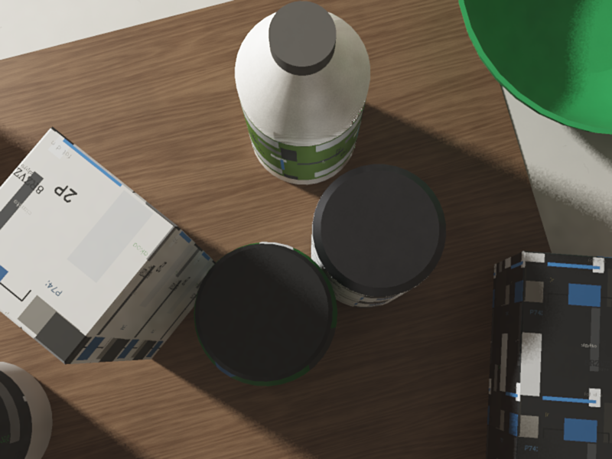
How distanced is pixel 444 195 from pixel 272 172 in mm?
109

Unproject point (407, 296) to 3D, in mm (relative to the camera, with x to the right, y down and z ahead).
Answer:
(63, 42, 546)

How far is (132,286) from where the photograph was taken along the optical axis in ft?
1.177

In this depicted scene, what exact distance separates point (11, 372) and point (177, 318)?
0.101 meters

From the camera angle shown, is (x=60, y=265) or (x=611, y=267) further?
(x=611, y=267)

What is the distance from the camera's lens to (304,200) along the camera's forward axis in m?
0.555

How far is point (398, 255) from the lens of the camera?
1.401ft

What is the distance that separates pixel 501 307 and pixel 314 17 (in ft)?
0.728

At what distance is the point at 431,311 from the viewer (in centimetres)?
54.5

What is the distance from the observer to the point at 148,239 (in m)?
0.354

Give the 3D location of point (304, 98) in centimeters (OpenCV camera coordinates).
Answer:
(-0.1, -6.2, 41.3)

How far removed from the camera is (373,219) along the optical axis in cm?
42.9

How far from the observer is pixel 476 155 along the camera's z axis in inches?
21.98

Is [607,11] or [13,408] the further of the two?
[607,11]

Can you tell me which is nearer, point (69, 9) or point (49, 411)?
point (49, 411)

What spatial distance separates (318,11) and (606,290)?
218 mm

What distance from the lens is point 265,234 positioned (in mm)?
552
